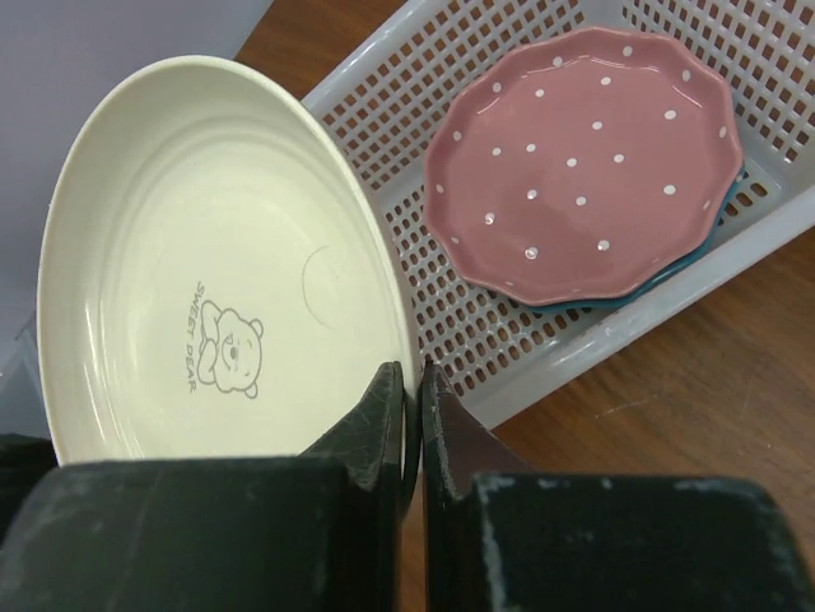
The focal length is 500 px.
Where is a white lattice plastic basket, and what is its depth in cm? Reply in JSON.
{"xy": [504, 356], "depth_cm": 35.4}
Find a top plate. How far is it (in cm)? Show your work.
Position in the image: (581, 166)
Edges: (426, 198), (737, 135)
Apparent span = √((737 - 426)² + (198 - 135)²) = 317 px
Real span ≈ 19.0 cm
Depth = focal length × real span / apparent span = 500 × 19.0 / 317 = 30.0 cm
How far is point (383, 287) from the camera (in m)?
0.15
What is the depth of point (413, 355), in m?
0.13
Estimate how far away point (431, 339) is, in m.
0.38
